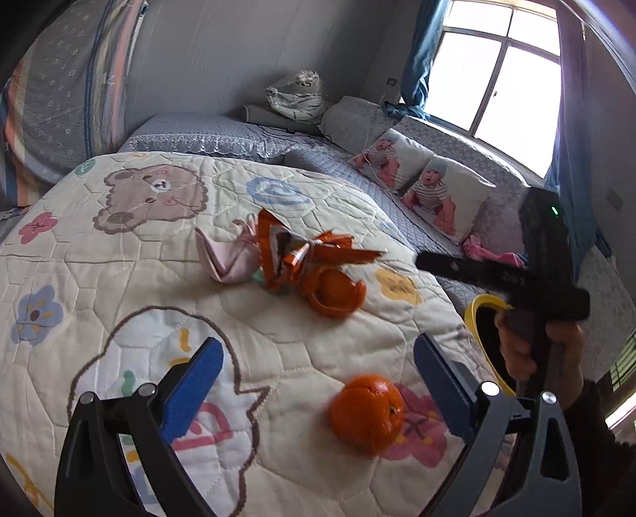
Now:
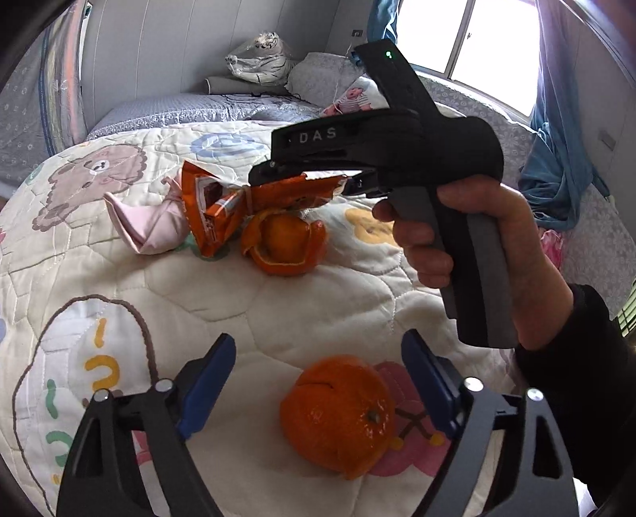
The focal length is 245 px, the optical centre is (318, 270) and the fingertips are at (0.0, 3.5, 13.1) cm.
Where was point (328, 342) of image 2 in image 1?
[361, 367]
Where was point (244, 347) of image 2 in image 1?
[303, 364]
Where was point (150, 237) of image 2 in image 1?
[230, 271]
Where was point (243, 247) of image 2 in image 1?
[302, 291]
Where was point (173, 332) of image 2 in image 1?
[251, 348]
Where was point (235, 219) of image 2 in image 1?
[302, 269]
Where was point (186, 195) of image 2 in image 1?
[262, 239]
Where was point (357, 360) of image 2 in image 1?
[383, 377]
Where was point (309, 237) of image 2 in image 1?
[353, 292]
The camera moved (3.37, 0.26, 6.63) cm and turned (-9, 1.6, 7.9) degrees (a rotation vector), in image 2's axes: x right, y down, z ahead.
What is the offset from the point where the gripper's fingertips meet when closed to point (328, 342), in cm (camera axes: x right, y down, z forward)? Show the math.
Match in image 1: (361, 367)
Lens distortion: too large to triangulate
Depth ≈ 14.5 cm
Right of the camera ≈ 0.7 cm
Down from the camera ≈ 4.4 cm
Offset = (right, down, depth) - fingertips = (0.7, 4.4, 14.5) - (0.0, 3.5, 13.1) = (0.7, 0.9, 1.4) cm
Would the fingertips close on that exact spot? maybe
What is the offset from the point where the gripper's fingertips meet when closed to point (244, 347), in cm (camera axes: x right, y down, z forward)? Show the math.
Match in image 1: (303, 364)
Lens distortion: too large to triangulate
Depth ≈ 13.2 cm
Right of the camera ≈ -4.3 cm
Down from the camera ≈ 4.4 cm
Offset = (right, down, depth) - fingertips = (-4.3, 4.4, 13.2) - (0.0, 3.5, 13.1) = (-4.3, 0.9, 0.1) cm
Would the fingertips close on that exact spot? maybe
